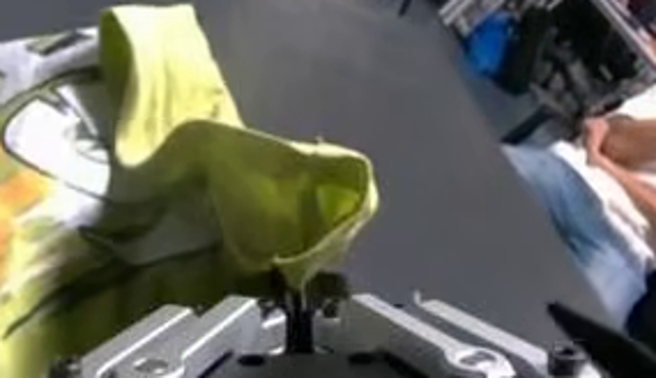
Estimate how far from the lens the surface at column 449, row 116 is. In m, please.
Roughly 0.749 metres from the viewpoint.

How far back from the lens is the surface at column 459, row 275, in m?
That's 0.555 metres.

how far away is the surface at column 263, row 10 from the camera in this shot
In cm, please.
About 58.8 centimetres from the camera.

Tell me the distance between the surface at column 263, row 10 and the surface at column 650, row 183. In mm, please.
roughly 1206 millimetres

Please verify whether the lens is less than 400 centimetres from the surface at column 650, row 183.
Yes.

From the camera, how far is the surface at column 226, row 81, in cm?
Maybe 48.1 centimetres.

